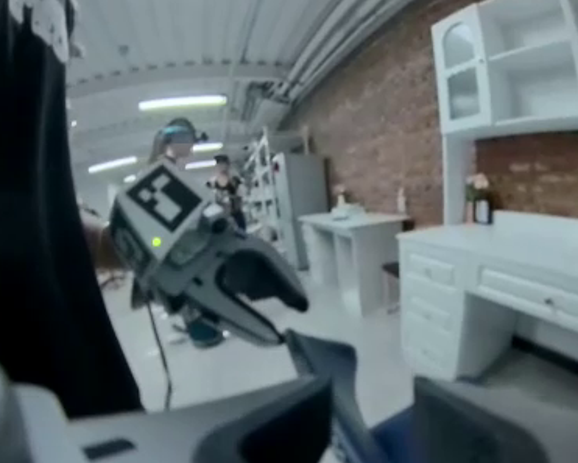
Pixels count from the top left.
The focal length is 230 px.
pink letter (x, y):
Not visible.
